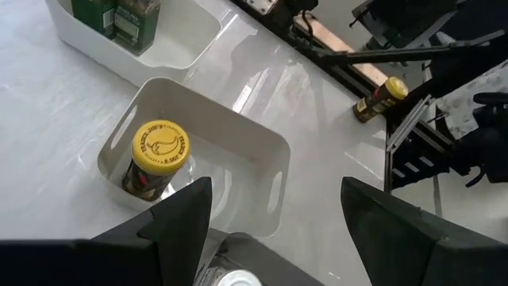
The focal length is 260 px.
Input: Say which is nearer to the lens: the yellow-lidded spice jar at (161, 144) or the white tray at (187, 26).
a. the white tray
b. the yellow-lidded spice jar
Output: b
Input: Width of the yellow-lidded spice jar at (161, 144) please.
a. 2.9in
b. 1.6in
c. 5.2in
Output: b
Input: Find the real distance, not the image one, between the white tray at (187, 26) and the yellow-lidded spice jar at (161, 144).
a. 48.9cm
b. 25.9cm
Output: b
